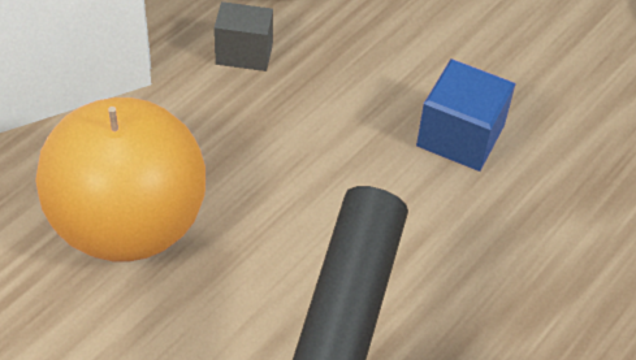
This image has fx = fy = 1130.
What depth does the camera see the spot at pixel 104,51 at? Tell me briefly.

Roughly 46.2 cm from the viewpoint.

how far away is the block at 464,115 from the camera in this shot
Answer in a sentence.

I'd say 44.8 cm.

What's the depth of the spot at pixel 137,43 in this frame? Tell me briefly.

46.8 cm, roughly.

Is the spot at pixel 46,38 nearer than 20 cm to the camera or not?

no

